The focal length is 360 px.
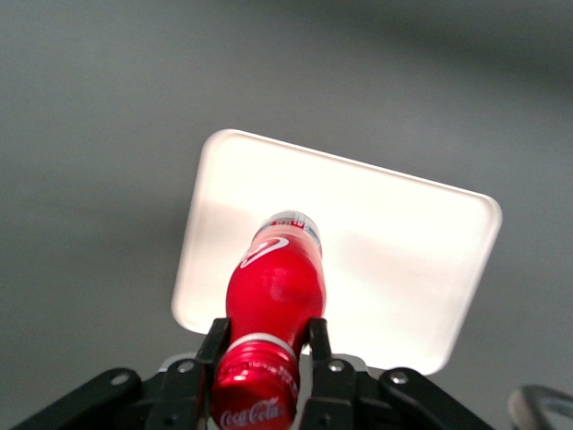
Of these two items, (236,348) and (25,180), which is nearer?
(236,348)

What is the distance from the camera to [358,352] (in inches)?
19.67

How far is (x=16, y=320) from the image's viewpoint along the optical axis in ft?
1.512

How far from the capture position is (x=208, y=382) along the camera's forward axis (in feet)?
0.388

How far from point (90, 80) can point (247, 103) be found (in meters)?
0.179

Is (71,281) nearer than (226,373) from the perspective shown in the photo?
No

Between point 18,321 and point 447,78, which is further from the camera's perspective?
point 18,321

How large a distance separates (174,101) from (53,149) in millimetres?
155

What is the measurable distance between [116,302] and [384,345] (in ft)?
1.210

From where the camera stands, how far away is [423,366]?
511 mm

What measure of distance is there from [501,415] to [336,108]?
20.71 inches

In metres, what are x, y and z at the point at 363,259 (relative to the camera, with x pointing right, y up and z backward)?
(0.101, -0.059, -0.468)

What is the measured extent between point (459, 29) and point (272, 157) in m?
0.265

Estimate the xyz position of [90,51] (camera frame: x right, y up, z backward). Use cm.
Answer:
(-21.9, 18.4, -39.5)

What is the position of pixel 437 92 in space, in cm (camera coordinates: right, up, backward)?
(18.3, 14.8, -42.7)

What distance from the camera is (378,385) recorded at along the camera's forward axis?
103 millimetres

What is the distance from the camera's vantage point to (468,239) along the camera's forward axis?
470 millimetres

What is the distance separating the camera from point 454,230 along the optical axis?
466 mm

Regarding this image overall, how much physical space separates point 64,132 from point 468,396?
659 millimetres

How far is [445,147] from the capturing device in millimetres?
442

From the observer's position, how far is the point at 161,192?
43.5 cm

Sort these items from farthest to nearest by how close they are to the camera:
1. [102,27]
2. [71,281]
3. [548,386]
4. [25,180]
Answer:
1. [548,386]
2. [71,281]
3. [25,180]
4. [102,27]

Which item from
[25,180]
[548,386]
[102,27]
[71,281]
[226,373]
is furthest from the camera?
[548,386]
